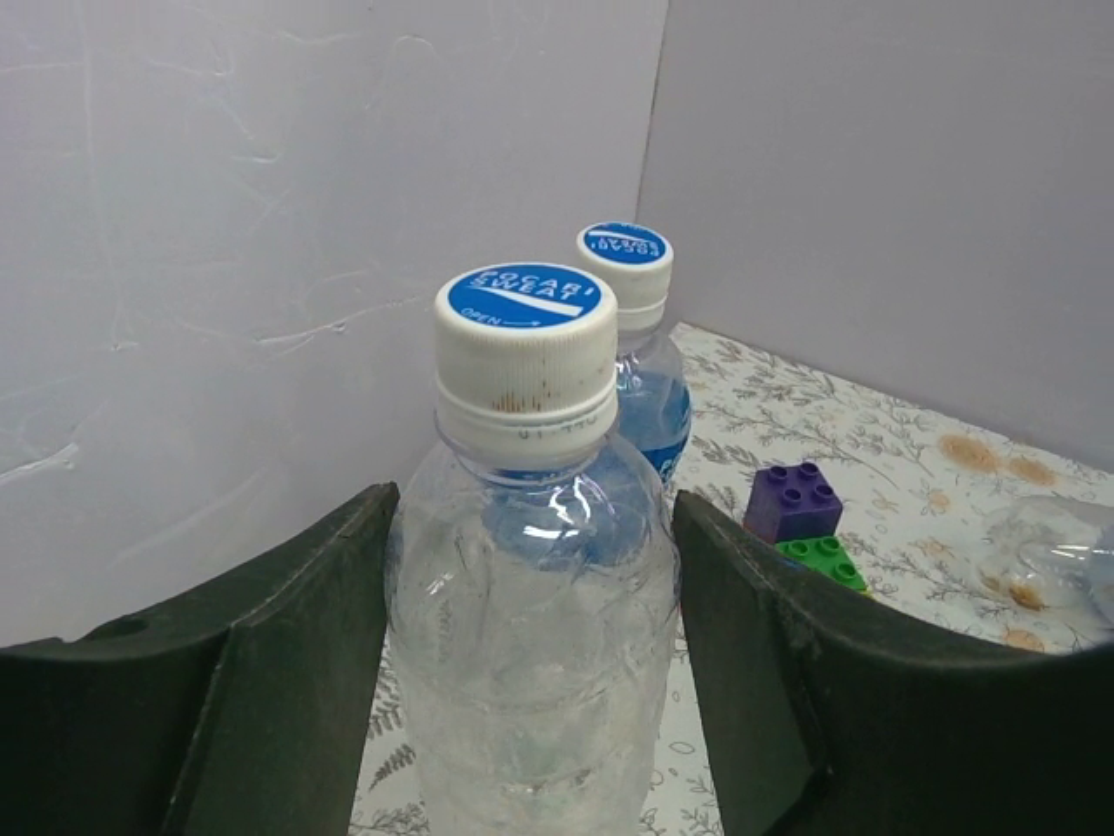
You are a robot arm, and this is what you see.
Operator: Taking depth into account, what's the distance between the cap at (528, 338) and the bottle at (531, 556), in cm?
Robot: That's roughly 4.0 cm.
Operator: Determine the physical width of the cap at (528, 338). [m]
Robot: 0.028 m wide.
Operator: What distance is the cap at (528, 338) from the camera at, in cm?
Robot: Maybe 9.9 cm.
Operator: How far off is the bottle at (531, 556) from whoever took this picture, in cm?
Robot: 11.8 cm from the camera.
